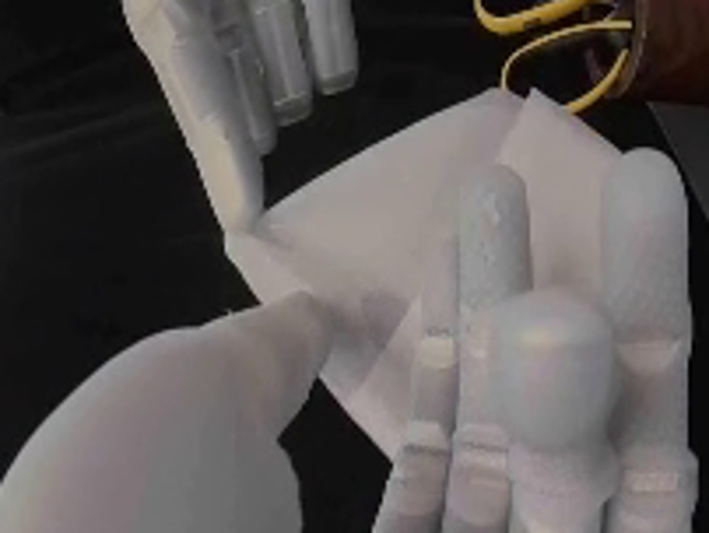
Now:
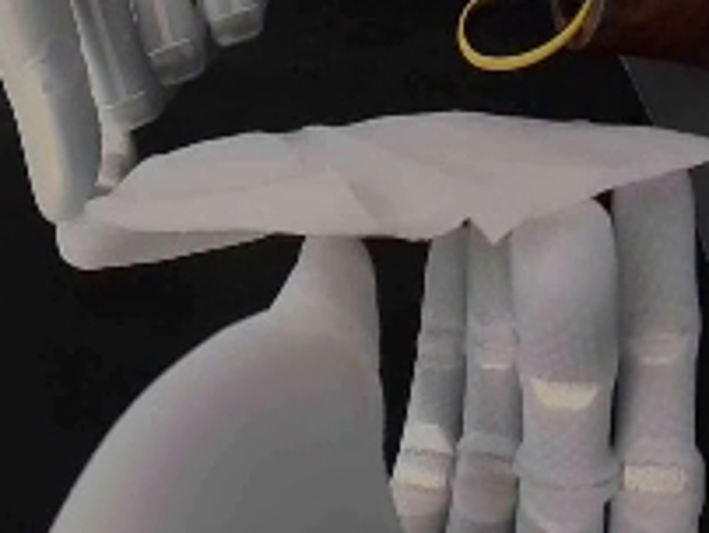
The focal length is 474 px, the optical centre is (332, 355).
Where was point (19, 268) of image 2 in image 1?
[46, 308]
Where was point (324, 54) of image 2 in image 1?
[349, 103]
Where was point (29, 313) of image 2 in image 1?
[58, 357]
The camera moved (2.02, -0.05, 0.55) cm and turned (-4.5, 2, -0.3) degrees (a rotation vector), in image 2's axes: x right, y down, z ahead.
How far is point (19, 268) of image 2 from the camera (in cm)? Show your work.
In image 1: (46, 308)
Lens distortion: too large to triangulate
Depth ~ 77.2 cm
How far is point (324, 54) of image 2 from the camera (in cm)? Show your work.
In image 1: (349, 103)
Lens distortion: too large to triangulate
Depth ~ 83.6 cm
